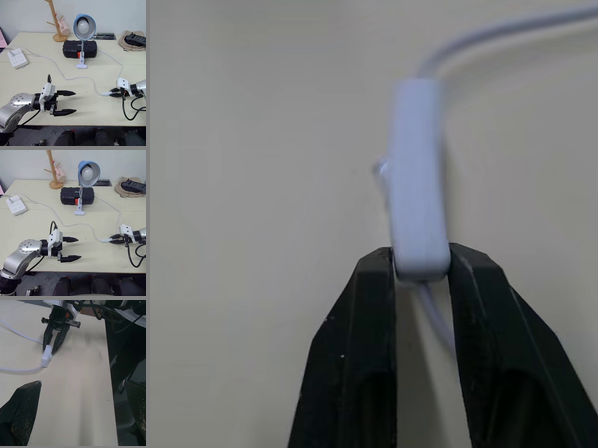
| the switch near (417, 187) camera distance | 94 millimetres. |
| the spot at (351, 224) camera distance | 116 millimetres. |
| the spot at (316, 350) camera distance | 66 millimetres. |
